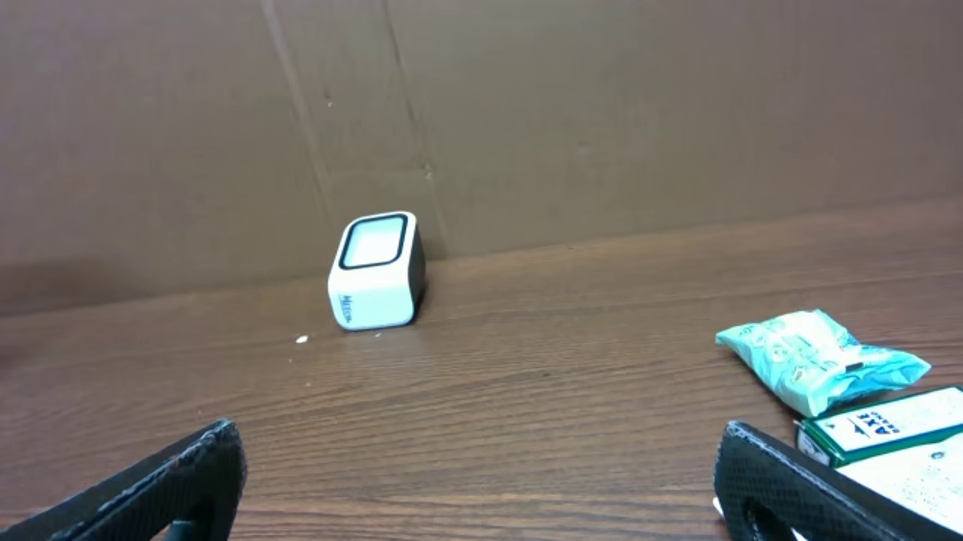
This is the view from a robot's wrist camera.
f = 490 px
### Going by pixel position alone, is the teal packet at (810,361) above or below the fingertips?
above

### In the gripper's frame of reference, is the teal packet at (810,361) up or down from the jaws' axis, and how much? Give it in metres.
down by 0.104 m

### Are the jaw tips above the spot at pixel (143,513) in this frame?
yes

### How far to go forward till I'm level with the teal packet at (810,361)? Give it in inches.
roughly 7.0 in

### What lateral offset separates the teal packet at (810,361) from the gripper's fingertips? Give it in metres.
right by 0.204 m

